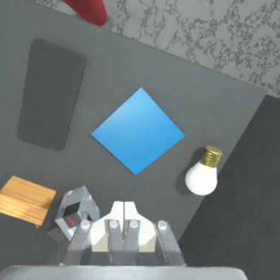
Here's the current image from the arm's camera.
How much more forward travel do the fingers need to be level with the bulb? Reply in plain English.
Close to 162 millimetres.
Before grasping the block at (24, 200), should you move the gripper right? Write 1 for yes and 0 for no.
0
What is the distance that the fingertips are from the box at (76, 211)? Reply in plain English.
197 millimetres from the fingertips.
